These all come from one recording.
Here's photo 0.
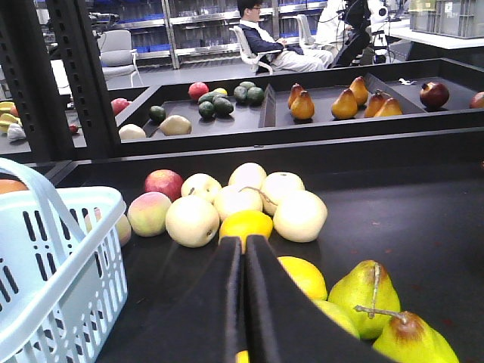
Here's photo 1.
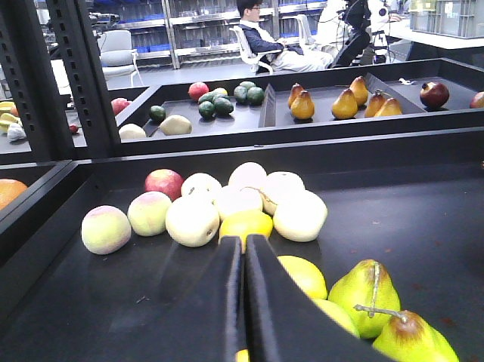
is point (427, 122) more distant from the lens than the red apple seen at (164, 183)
Yes.

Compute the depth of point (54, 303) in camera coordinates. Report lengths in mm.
Approximately 520mm.

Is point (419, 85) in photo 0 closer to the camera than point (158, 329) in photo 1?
No.

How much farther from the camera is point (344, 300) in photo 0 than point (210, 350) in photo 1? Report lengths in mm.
337mm.

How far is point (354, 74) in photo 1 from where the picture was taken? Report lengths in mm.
Approximately 1509mm.

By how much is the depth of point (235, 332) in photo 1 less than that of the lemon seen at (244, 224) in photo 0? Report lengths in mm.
488mm.

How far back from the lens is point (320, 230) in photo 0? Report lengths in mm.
Approximately 613mm.

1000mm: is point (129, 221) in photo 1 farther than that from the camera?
No.

